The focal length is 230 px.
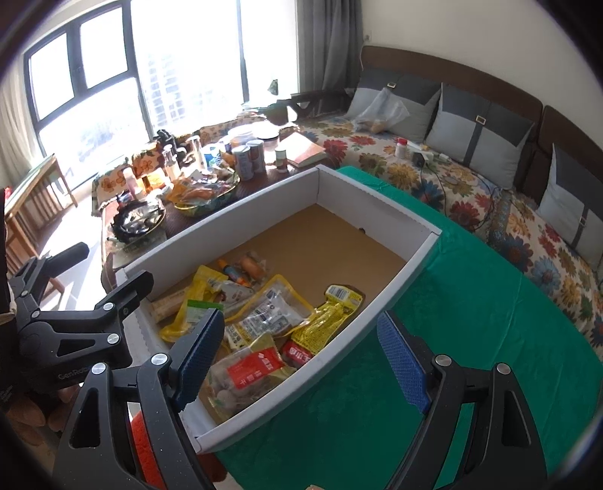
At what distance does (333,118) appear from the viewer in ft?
4.429

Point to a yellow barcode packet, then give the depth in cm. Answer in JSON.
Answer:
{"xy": [328, 324], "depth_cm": 34.3}

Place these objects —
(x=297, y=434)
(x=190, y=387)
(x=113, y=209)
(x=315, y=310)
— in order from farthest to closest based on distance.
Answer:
(x=113, y=209) > (x=315, y=310) > (x=297, y=434) > (x=190, y=387)

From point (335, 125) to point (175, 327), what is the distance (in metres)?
1.330

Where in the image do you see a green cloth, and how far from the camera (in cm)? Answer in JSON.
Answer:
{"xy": [471, 320], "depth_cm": 32.6}

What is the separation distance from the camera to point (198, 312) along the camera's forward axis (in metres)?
0.340

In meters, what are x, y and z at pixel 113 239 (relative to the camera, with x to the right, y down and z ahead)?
(-0.573, -0.033, 0.555)

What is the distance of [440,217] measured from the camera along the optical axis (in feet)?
1.714

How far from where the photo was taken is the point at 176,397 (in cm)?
6.2

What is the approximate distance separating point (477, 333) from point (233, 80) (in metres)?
3.132

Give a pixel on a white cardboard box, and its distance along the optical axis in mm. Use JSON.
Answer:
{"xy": [377, 211], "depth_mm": 431}

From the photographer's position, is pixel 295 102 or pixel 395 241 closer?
pixel 395 241

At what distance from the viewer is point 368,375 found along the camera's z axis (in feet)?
0.948

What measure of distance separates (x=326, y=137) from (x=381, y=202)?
2.752ft

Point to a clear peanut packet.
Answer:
[271,313]

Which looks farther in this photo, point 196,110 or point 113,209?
point 196,110

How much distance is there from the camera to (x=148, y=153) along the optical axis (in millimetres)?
932

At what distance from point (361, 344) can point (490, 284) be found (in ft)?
1.094

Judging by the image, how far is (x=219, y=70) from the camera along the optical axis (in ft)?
6.616

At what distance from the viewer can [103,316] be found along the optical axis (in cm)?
9.4

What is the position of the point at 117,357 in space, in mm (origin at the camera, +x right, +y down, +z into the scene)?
(-94, 56, 84)
